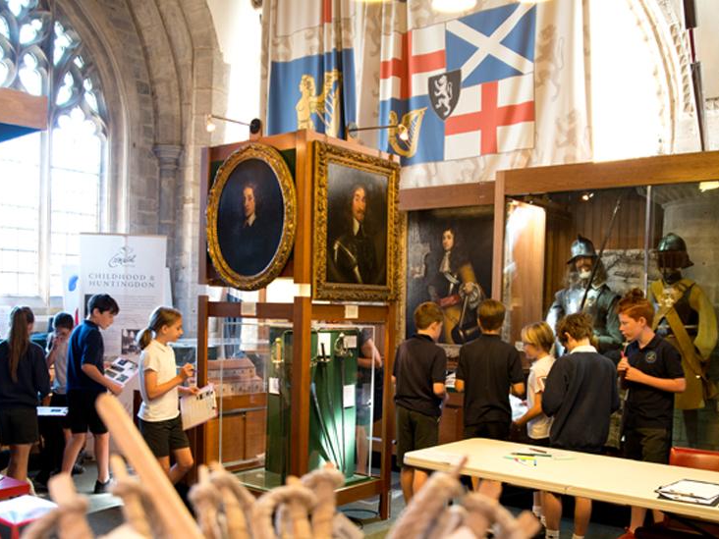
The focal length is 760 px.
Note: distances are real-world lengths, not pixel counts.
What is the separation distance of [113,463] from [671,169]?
528 cm

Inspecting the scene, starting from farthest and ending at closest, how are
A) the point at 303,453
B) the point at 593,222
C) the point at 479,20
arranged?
the point at 479,20
the point at 593,222
the point at 303,453

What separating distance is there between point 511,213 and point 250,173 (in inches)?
92.8

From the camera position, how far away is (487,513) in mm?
833

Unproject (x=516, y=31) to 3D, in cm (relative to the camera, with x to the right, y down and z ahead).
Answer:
(145, -220, 710)

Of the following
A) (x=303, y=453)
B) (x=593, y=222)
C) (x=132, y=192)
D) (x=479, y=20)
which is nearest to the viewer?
(x=303, y=453)

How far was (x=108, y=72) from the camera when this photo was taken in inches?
428

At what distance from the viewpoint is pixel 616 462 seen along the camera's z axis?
4.11m

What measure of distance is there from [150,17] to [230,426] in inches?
297

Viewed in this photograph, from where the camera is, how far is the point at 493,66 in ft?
23.8

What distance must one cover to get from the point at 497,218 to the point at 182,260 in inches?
238

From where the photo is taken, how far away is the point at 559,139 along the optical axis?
678 centimetres

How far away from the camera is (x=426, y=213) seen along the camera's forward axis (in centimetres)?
734

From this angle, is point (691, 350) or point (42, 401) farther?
point (42, 401)

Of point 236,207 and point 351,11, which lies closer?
point 236,207

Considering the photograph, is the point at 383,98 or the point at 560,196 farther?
the point at 383,98

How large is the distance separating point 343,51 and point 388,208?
369 cm

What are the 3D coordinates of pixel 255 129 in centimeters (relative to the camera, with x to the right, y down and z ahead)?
(-71, -97, 523)

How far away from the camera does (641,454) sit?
503cm

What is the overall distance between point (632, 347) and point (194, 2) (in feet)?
28.1

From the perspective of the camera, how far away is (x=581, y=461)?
4.09m

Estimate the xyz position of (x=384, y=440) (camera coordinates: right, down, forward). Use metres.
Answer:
(0.18, 1.27, 5.66)

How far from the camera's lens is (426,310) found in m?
5.26
